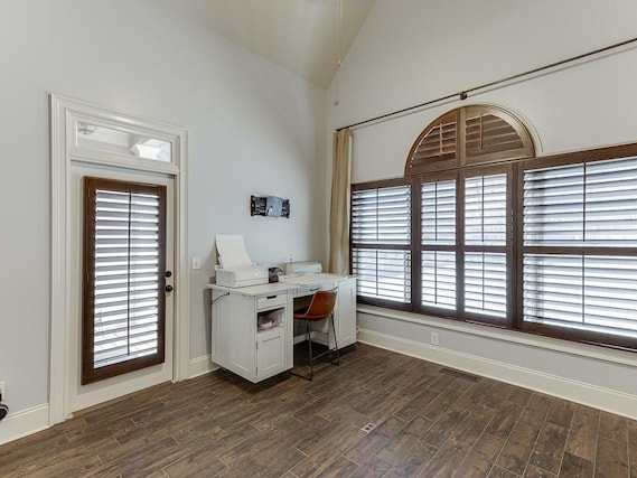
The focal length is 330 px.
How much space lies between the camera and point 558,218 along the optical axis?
110 inches

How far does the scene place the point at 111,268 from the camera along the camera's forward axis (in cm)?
287

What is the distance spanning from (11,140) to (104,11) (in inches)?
52.5

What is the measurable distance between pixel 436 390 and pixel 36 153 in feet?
12.5

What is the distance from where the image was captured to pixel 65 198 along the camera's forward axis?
2.63m

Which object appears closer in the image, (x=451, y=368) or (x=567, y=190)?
(x=567, y=190)

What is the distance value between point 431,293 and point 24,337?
3634mm

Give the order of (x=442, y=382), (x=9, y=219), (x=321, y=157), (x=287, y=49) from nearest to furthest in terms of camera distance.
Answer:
1. (x=9, y=219)
2. (x=442, y=382)
3. (x=287, y=49)
4. (x=321, y=157)

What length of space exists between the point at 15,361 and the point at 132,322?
77 centimetres

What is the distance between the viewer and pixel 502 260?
10.3ft

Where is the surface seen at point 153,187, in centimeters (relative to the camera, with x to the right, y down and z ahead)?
(-153, -48, 311)

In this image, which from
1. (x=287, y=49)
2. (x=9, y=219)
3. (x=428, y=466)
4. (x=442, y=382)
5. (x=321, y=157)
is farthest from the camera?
(x=321, y=157)

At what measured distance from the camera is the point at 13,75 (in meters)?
2.41

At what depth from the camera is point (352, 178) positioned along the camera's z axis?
14.5 feet

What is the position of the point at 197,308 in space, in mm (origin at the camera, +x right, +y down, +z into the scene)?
(-1240, 716, 3420)

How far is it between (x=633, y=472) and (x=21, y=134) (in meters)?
4.59

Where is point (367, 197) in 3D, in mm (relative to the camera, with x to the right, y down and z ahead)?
(660, -548, 4281)

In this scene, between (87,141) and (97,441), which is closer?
(97,441)

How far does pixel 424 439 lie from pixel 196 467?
1519mm

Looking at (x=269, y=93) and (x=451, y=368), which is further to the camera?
(x=269, y=93)

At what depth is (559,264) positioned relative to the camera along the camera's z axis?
2798mm

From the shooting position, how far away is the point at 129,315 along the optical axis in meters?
2.97

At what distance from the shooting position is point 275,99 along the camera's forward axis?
13.6 feet
